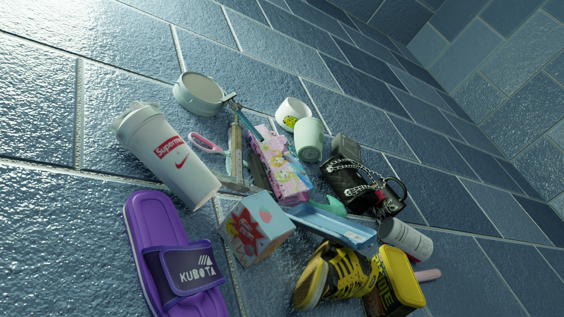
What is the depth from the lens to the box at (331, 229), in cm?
80.2
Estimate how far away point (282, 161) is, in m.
0.924
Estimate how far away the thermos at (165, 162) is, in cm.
74.1
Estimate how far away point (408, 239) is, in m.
0.999
